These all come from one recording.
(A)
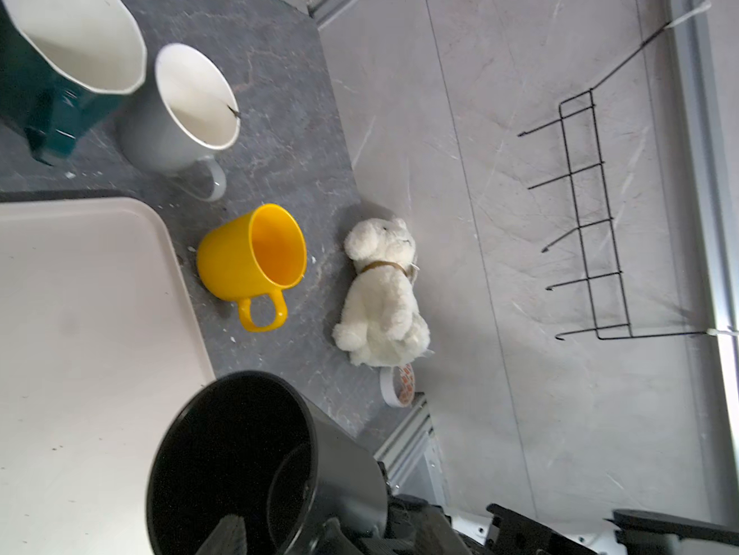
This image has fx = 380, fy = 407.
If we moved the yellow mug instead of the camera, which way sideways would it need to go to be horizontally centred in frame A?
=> right
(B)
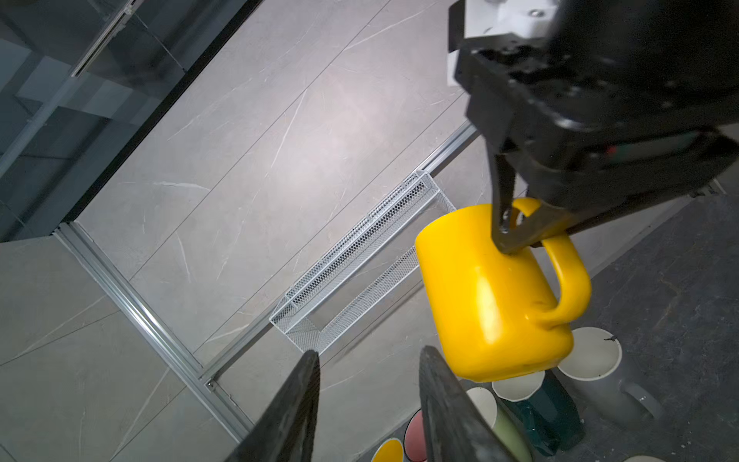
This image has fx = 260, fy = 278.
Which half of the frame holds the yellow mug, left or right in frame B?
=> right
